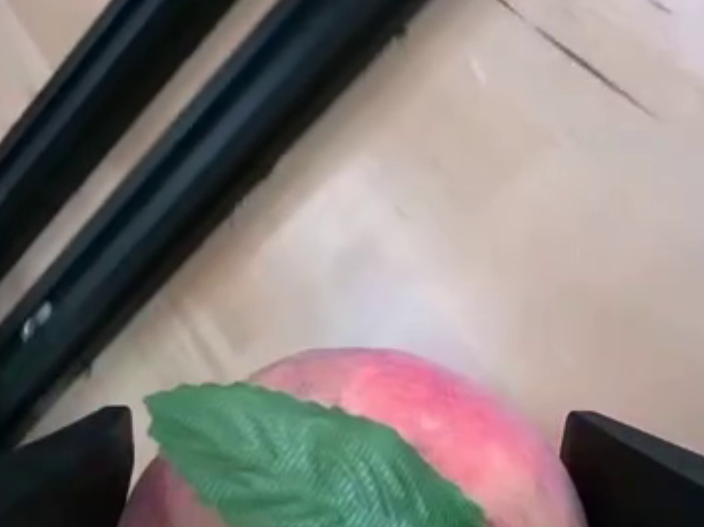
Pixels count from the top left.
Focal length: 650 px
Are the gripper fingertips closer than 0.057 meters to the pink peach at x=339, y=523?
Yep.
